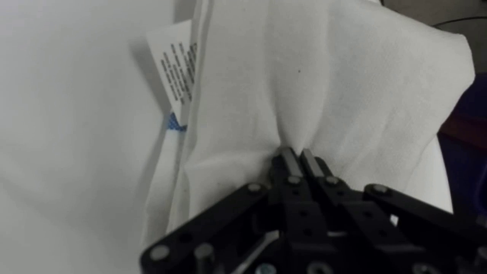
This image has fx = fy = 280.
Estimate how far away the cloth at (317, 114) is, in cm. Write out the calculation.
True size ~ 15.7 cm
Edge pixels: (189, 115), (448, 114)
Apparent size = sqrt((448 - 189)**2 + (115 - 114)**2) = 259 px
Depth = focal length * true size / apparent size = 280 * 15.7 / 259 = 17.0 cm
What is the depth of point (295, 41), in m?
0.158
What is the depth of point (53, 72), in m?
0.148
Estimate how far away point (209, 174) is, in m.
0.168
